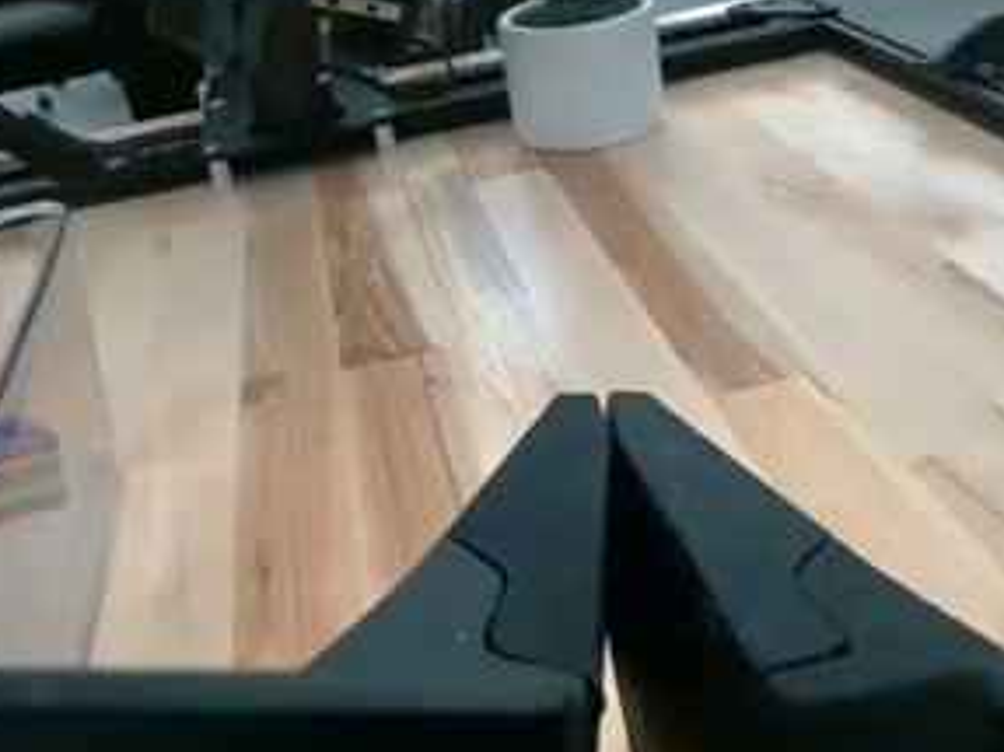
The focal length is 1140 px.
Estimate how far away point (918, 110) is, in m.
0.667
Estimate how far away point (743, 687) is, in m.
0.062
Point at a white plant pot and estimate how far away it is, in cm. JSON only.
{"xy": [585, 82], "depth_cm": 67.7}
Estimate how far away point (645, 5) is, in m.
0.693
